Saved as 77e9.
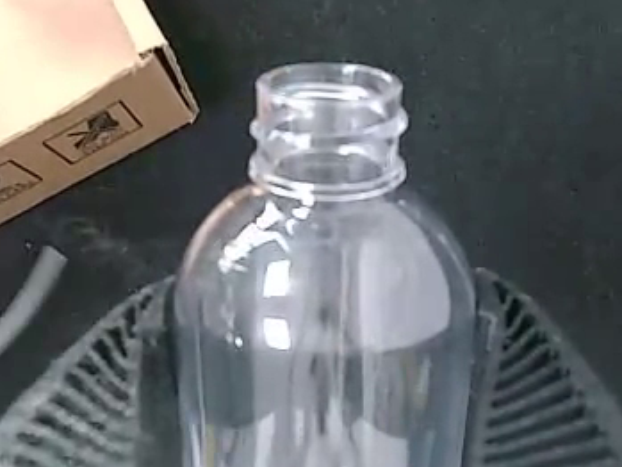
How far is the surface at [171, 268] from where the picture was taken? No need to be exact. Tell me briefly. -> Approximately 0.24m.
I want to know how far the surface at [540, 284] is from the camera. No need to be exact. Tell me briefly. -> About 0.23m.
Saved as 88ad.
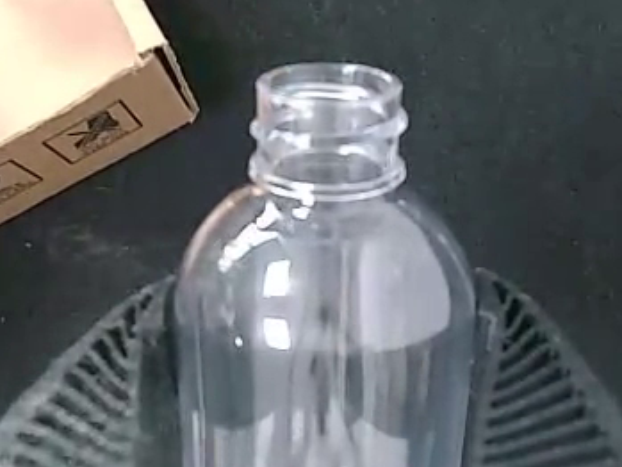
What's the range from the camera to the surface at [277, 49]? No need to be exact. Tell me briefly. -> It's 0.25m away.
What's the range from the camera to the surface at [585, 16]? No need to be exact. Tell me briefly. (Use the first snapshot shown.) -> 0.24m, roughly.
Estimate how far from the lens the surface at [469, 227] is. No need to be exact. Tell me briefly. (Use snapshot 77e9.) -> About 0.23m.
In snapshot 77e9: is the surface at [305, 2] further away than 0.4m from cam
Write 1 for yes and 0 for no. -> 0
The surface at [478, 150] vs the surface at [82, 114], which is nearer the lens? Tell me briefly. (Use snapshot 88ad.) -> I'd say the surface at [82, 114].
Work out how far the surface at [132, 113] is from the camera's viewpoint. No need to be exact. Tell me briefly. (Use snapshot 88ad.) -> Approximately 0.22m.
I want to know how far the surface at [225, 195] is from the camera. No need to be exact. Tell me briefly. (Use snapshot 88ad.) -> Its depth is about 0.24m.
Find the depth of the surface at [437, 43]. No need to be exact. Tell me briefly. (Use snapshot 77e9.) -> It's about 0.24m away.
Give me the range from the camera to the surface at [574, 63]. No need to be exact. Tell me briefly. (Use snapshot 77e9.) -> The depth is 0.24m.
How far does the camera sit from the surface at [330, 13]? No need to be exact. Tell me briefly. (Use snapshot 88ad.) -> 0.25m.
